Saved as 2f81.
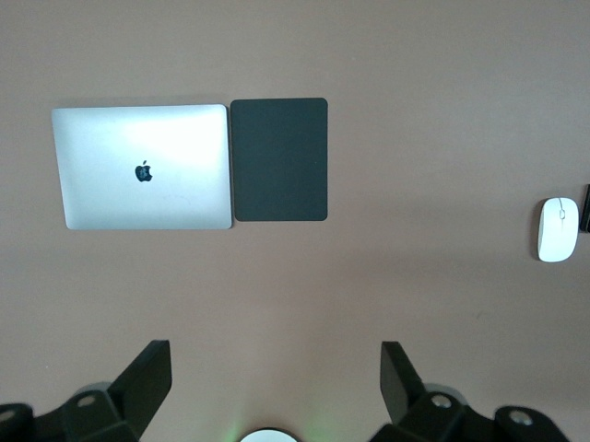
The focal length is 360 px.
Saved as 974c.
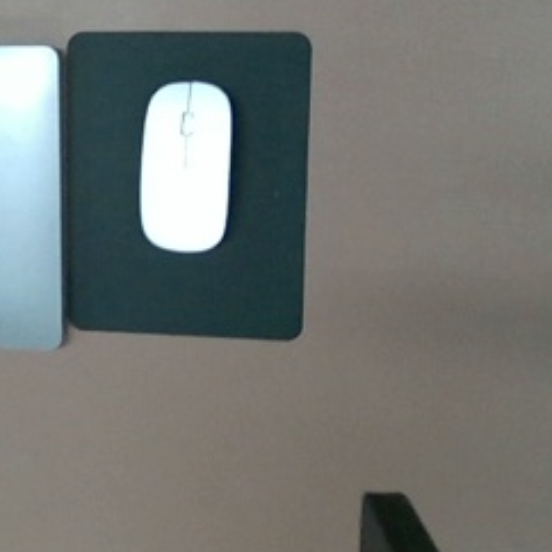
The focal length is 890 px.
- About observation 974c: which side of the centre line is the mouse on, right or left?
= left
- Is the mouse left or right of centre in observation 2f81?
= right
